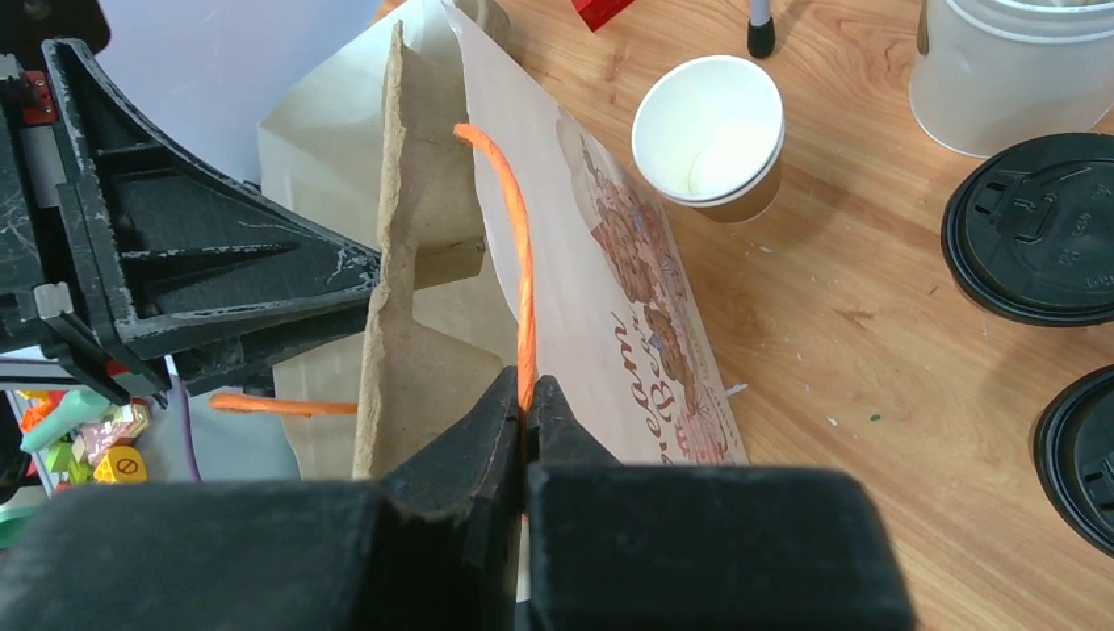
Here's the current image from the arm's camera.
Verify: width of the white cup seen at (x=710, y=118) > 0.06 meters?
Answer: Yes.
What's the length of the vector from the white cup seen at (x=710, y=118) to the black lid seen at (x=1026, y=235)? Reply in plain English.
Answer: The white cup seen at (x=710, y=118) and the black lid seen at (x=1026, y=235) are 0.177 meters apart.
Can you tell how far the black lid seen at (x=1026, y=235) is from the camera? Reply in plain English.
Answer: The distance from the camera to the black lid seen at (x=1026, y=235) is 0.255 meters.
